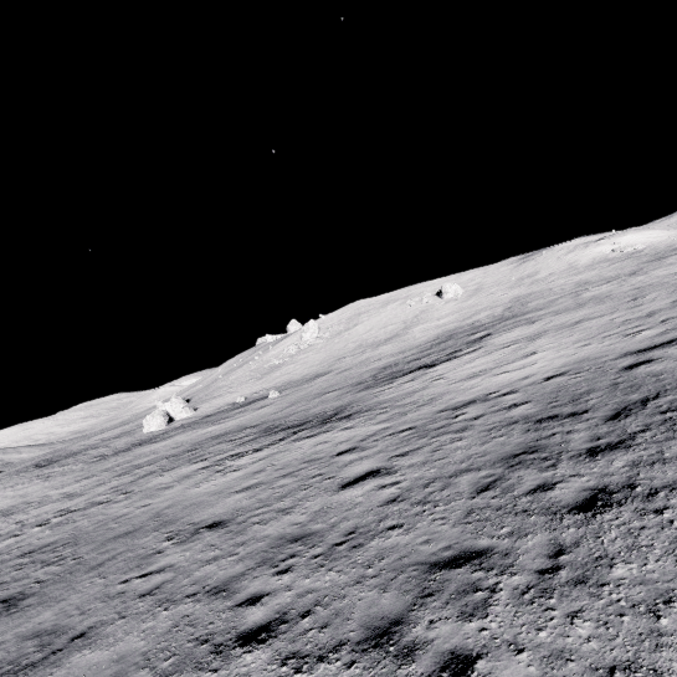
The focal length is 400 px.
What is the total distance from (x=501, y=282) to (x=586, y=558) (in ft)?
191

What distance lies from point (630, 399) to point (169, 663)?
1170cm

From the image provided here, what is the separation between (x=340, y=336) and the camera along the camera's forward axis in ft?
203

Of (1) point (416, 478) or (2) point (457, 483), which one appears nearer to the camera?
(2) point (457, 483)

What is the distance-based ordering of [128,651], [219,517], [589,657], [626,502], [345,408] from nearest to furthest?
[589,657] → [626,502] → [128,651] → [219,517] → [345,408]

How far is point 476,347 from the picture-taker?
2711 cm

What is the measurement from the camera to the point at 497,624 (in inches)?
183

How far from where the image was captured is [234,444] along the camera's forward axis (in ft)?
75.4

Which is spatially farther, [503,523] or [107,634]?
[107,634]

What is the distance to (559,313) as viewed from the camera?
1150 inches

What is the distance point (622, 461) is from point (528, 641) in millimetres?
4614

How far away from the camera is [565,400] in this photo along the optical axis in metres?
11.7

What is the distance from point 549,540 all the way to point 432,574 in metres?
1.86

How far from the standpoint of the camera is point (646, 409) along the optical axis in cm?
924

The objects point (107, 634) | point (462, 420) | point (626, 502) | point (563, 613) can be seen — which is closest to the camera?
point (563, 613)

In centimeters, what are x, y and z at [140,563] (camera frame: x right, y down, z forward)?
(-532, 611, 1057)

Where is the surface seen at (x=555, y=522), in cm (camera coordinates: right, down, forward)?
(355, 302, 621)

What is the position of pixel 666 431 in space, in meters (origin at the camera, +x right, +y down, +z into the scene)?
(6.75, 1.94, 7.86)

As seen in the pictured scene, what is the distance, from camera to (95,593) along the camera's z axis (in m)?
9.70

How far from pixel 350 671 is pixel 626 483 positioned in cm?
542

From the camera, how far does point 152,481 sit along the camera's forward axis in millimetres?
20595

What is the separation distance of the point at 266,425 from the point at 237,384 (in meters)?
35.5

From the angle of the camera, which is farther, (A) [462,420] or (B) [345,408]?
(B) [345,408]
